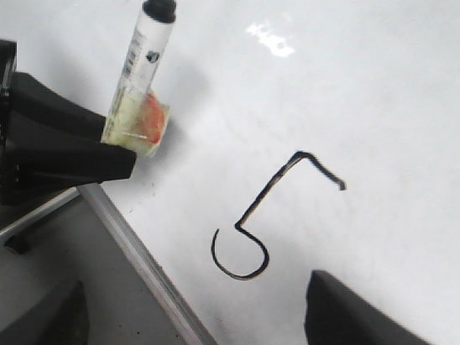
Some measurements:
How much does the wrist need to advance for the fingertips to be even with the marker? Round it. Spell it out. Fourteen centimetres.
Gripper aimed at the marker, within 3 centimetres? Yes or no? No.
